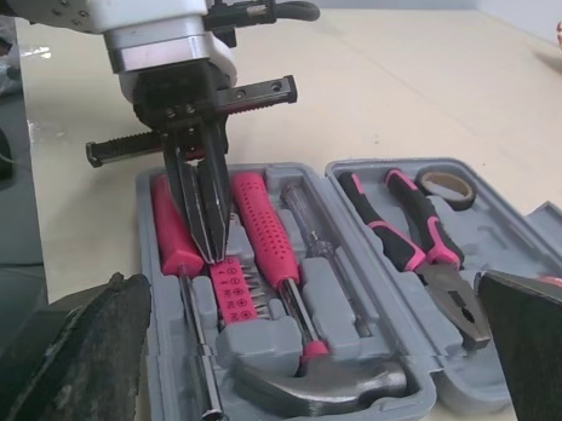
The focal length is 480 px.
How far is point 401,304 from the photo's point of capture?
0.241 m

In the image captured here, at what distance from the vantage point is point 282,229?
28.3 cm

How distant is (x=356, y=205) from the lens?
0.312 m

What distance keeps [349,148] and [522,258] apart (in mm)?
169

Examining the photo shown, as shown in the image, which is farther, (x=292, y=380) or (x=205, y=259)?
(x=205, y=259)

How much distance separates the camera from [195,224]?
25.0cm

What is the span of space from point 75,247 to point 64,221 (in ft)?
0.083

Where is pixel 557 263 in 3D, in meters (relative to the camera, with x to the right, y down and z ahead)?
(0.166, 0.031, 0.282)

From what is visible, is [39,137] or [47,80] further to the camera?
[47,80]

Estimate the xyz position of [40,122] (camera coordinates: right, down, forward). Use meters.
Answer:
(-0.190, -0.069, 0.379)

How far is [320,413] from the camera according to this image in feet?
0.634

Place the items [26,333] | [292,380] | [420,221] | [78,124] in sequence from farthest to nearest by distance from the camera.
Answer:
[78,124], [420,221], [292,380], [26,333]

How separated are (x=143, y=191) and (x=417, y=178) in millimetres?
197

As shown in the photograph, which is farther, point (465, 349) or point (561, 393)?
point (465, 349)

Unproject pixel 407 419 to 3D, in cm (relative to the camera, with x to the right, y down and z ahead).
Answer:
(5.2, 8.6, 19.0)

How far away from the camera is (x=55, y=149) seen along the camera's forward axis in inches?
13.75

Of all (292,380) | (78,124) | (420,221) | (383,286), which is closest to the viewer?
(292,380)

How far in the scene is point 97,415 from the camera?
6.8 centimetres

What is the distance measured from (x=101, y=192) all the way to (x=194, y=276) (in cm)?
10.7

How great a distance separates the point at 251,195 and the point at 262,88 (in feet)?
0.232

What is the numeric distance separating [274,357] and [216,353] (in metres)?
0.026

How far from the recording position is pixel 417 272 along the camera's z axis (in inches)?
10.46

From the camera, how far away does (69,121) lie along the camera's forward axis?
38.6 centimetres
